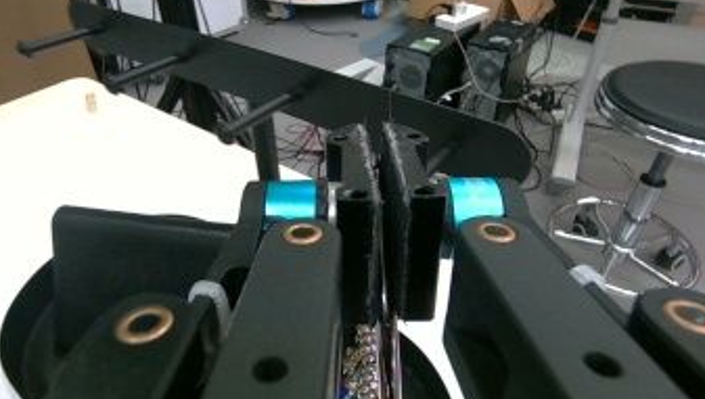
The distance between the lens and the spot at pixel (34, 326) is 29.7 cm.
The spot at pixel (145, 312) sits 6.0 cm from the camera.
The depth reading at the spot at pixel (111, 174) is 43.9 cm.
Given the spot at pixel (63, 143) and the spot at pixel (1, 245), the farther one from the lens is the spot at pixel (63, 143).
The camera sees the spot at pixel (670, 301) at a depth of 6.4 cm.
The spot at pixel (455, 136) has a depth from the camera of 15.4 cm.
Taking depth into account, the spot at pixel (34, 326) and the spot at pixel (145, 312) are 30.9 cm apart.
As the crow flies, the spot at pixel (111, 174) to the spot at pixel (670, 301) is 47.1 cm.
